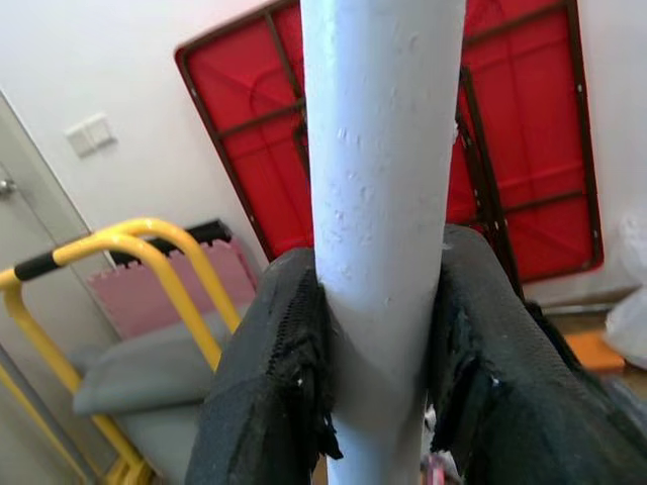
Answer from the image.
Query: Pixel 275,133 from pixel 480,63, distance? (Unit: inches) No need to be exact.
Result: 19
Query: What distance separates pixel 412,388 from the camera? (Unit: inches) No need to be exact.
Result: 3
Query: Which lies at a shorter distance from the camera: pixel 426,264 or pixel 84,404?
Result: pixel 426,264
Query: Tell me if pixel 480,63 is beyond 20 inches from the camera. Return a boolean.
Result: True
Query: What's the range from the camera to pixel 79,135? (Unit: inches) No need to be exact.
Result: 46
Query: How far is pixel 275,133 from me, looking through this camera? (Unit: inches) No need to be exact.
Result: 39
